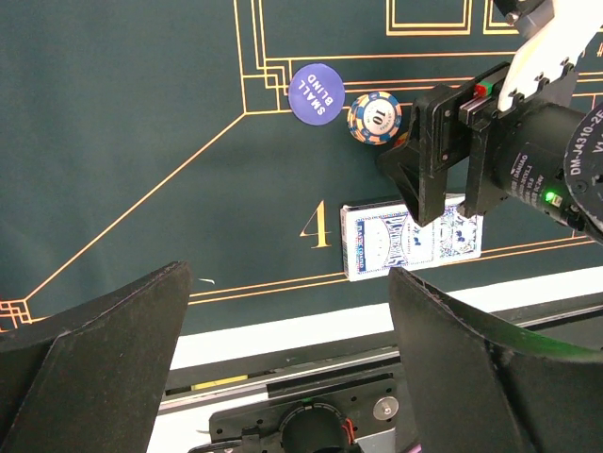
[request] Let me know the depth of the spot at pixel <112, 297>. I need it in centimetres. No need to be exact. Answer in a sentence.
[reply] The distance between the camera and the spot at pixel <112, 297> comes out to 10 centimeters.
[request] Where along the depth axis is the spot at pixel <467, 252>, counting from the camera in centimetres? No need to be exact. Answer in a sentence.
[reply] The spot at pixel <467, 252> appears at a camera distance of 36 centimeters.
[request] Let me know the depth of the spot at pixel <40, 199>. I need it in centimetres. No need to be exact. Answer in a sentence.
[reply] The spot at pixel <40, 199> lies at roughly 28 centimeters from the camera.
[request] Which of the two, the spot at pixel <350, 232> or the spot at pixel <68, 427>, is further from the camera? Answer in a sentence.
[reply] Between the spot at pixel <350, 232> and the spot at pixel <68, 427>, the more distant from the lens is the spot at pixel <350, 232>.
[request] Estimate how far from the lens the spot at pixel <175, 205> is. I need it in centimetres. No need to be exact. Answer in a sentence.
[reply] The estimated depth of the spot at pixel <175, 205> from the camera is 31 centimeters.
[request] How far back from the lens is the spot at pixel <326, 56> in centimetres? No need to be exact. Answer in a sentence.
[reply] The camera is separated from the spot at pixel <326, 56> by 30 centimeters.
